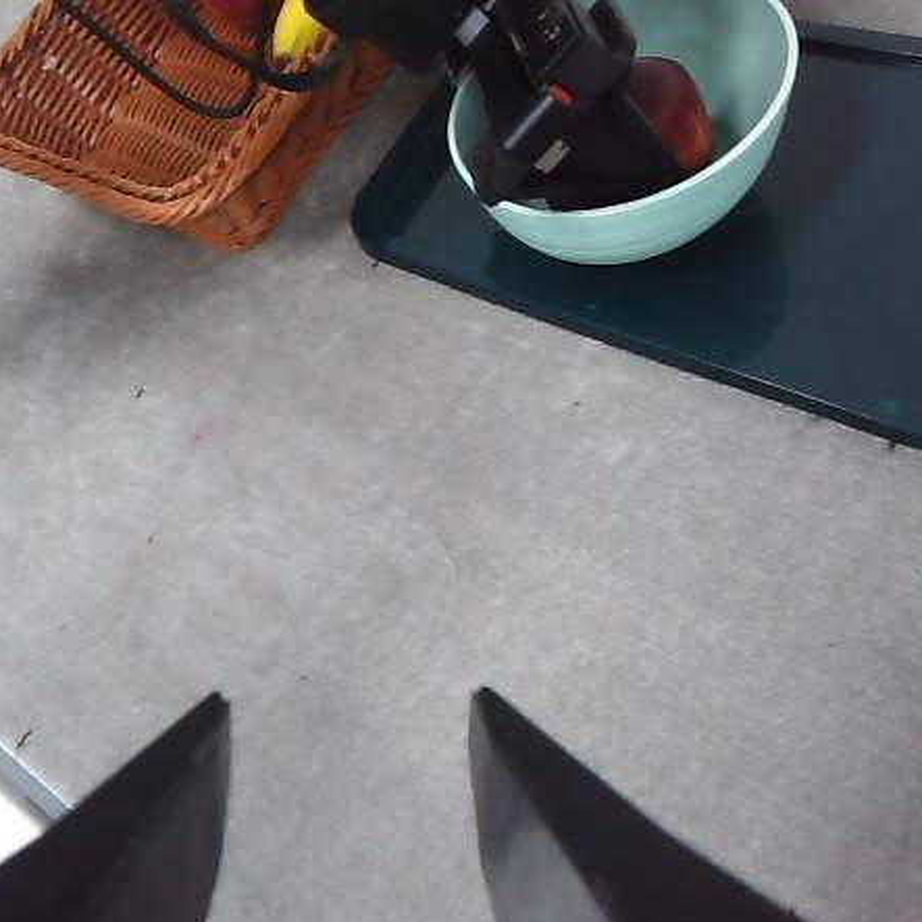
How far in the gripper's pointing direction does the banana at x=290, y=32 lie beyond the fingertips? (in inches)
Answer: ~14.4 inches
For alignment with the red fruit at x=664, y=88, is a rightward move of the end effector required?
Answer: yes
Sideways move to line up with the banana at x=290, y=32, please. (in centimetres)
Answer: left 2.5 centimetres
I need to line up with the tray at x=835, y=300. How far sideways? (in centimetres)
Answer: right 17.0 centimetres
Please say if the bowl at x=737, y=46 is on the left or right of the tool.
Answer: right
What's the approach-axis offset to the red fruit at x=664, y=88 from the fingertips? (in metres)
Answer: ~0.244 metres
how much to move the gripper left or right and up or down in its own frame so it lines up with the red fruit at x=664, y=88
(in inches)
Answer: right 4.2 inches, up 3.4 inches
